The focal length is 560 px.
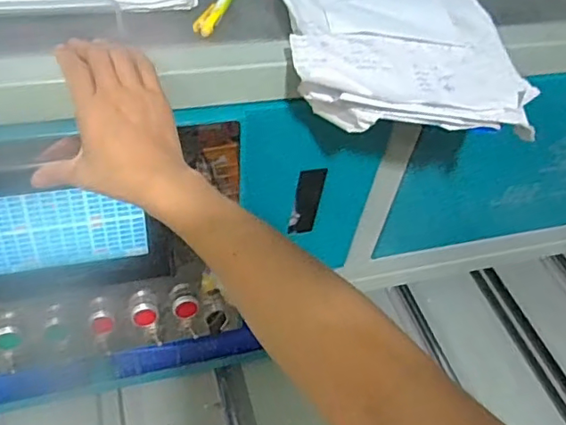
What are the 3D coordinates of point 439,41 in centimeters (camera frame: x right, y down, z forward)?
(14.2, -15.7, 51.4)

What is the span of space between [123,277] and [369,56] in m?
0.33

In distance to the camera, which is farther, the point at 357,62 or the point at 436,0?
the point at 436,0

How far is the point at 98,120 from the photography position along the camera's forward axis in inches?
16.48

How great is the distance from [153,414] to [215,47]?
57.6cm

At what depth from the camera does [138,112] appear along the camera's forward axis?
1.413ft

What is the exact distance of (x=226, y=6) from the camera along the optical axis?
0.53 metres

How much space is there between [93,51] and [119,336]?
0.993 ft

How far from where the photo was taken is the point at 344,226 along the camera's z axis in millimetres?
689

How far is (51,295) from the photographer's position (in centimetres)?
55.9

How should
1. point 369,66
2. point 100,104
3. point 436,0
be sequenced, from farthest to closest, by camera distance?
point 436,0, point 369,66, point 100,104

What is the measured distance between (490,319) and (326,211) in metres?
0.53

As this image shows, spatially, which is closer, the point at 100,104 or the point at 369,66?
the point at 100,104

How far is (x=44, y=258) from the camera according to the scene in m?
0.51

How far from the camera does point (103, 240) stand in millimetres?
517

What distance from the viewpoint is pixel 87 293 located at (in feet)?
1.87

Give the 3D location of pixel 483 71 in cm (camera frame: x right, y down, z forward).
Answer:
(17.5, -12.4, 49.4)

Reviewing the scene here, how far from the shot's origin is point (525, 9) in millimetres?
729

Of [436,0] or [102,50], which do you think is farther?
[436,0]

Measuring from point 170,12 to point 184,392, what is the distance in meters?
0.59

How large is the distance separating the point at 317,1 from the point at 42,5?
249mm

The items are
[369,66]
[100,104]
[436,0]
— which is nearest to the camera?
[100,104]

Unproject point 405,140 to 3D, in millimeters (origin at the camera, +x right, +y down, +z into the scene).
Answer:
(131, -78, 609)
